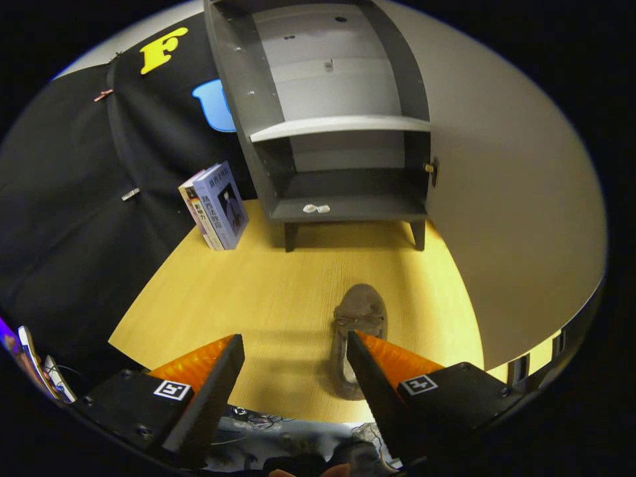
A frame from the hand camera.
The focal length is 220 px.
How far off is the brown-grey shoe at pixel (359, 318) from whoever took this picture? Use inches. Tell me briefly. 11.9 inches or so.
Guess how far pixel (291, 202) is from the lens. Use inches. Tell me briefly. 18.9 inches, roughly.
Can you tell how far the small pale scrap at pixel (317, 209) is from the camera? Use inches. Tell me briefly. I'd estimate 17.4 inches.
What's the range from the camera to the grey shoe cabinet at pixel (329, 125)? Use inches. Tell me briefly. Somewhere near 12.0 inches.
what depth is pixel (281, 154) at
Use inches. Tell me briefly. It's about 20.0 inches away.
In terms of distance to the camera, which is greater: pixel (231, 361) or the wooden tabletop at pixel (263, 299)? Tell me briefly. Farther: the wooden tabletop at pixel (263, 299)
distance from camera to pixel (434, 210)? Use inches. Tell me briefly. The camera is 13.5 inches from pixel (434, 210).
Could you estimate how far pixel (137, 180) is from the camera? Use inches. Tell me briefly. Maybe 25.7 inches.
